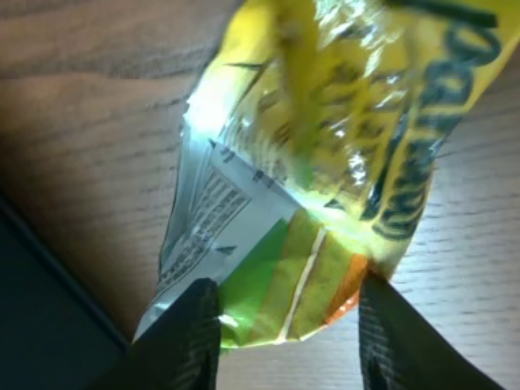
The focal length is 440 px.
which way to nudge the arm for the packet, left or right Right.
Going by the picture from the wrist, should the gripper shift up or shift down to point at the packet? Up.
